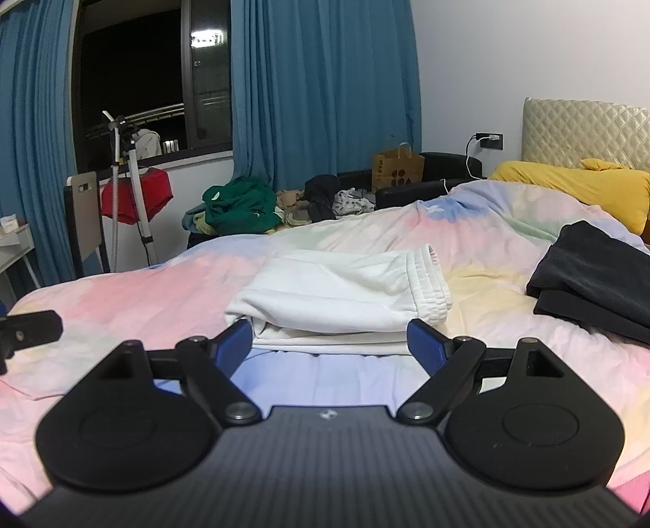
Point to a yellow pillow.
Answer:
(569, 183)

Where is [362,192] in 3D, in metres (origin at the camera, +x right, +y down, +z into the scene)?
(0.177, -0.361, 1.693)

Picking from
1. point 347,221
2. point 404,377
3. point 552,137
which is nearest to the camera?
point 404,377

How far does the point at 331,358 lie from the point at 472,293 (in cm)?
27.4

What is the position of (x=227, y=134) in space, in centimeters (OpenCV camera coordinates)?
(-66.0, -77.0, 172.2)

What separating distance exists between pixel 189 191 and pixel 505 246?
1.650 metres

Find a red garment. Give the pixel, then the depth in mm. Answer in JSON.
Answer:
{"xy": [156, 189], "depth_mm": 1284}

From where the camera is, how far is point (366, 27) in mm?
1475

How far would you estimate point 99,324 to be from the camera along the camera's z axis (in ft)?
1.372

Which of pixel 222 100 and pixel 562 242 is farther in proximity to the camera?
pixel 222 100

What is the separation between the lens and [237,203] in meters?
1.385

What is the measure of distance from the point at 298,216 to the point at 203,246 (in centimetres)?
82.0

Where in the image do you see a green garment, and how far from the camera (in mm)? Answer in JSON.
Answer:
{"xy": [240, 207], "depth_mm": 1379}

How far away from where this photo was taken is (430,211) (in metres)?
0.805

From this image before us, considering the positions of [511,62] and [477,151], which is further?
[477,151]

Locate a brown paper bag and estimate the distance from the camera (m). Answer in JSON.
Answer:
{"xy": [398, 167], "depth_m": 1.606}

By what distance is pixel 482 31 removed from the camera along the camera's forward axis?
1.138 meters

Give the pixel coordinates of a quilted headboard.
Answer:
(585,130)

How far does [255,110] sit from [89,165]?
133.1cm

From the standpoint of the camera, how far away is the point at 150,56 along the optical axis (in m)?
1.423

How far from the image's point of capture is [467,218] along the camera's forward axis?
2.437 ft

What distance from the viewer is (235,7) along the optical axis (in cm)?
123.6
